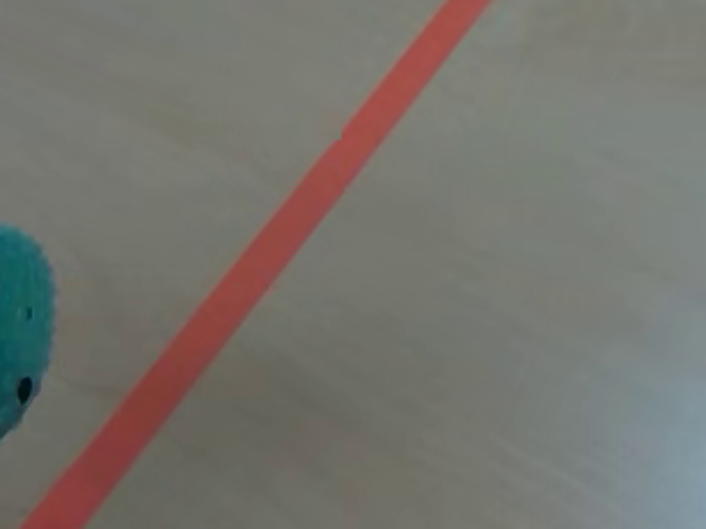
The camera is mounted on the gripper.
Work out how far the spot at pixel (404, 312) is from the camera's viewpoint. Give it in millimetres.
352 millimetres
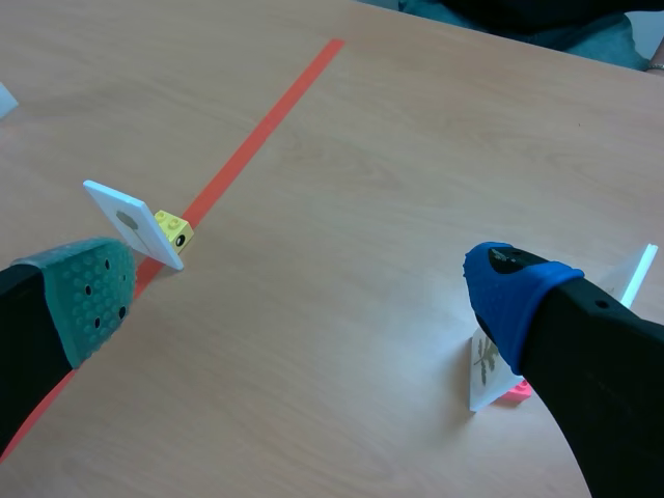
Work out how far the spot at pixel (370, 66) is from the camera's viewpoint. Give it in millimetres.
501 millimetres
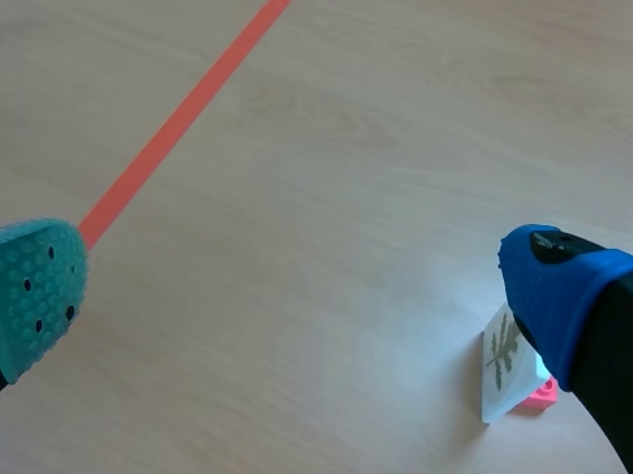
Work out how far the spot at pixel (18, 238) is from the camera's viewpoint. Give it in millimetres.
94 millimetres
